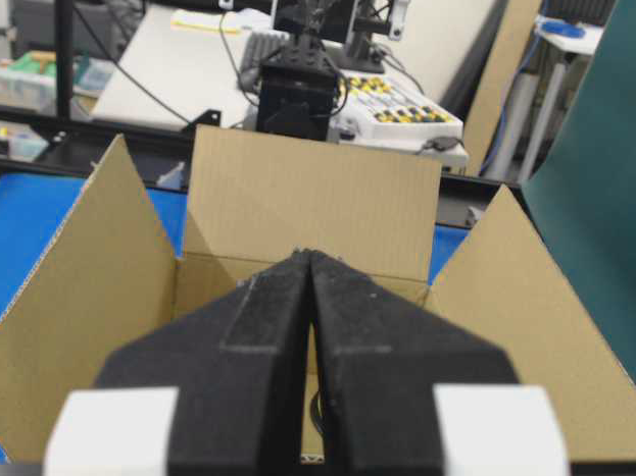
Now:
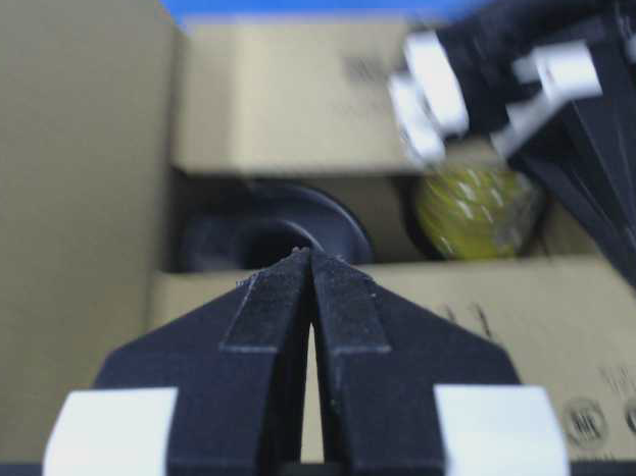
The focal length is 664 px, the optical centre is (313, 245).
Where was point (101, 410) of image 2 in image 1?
on the gripper
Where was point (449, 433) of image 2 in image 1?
on the gripper
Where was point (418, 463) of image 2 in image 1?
on the gripper
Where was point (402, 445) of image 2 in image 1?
on the gripper
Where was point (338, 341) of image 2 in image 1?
on the gripper
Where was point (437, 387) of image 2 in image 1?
on the gripper
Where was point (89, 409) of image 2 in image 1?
on the gripper
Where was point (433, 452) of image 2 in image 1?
on the gripper
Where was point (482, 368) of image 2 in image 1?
on the gripper
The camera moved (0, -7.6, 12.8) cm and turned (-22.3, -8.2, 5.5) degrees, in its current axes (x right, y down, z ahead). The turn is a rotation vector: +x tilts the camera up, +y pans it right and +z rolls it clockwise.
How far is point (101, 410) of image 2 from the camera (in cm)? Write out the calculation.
In image 1: it moves with the camera, so can't triangulate
Depth by eye ≈ 8.1 cm
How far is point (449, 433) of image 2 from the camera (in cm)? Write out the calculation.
In image 1: it moves with the camera, so can't triangulate
Depth by eye ≈ 7.9 cm
